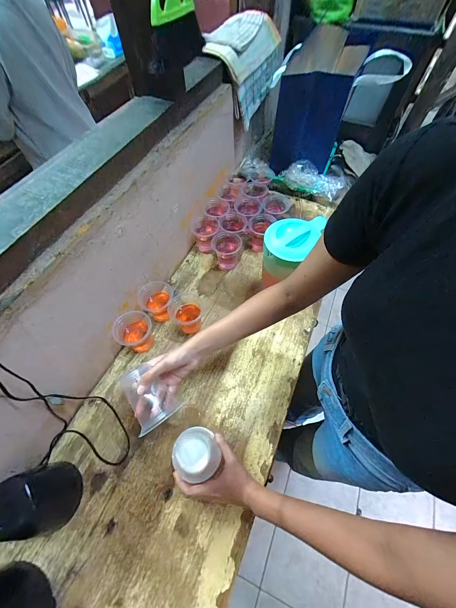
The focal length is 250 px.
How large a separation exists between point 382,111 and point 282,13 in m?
0.512

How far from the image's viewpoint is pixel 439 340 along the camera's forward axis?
19.9 centimetres

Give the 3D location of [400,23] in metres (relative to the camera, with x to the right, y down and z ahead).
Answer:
(0.549, -0.894, 0.802)

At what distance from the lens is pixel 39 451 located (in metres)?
0.516

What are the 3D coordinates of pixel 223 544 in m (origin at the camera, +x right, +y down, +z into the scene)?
(-0.007, 0.444, 0.465)

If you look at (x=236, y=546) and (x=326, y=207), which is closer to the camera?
(x=236, y=546)

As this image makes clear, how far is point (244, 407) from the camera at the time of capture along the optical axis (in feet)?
1.918

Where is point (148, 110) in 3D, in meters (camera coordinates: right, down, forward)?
(-0.177, -0.429, 0.558)

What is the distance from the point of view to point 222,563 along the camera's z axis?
1.483ft

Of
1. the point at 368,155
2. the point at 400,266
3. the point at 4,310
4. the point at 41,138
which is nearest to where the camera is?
the point at 400,266

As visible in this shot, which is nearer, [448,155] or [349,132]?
[448,155]

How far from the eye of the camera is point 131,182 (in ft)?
1.609

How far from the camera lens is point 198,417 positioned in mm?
575

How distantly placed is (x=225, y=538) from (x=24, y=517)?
349 mm

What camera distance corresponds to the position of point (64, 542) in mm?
473

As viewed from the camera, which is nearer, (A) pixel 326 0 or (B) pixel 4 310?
(B) pixel 4 310

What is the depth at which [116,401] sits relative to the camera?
60.0cm

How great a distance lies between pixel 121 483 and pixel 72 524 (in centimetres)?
10.6

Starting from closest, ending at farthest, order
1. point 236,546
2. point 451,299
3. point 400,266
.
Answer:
point 451,299
point 400,266
point 236,546

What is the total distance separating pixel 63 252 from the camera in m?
0.405

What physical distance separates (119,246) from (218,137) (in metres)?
0.465

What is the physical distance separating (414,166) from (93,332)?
23.40 inches

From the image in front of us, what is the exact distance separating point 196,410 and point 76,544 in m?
0.312
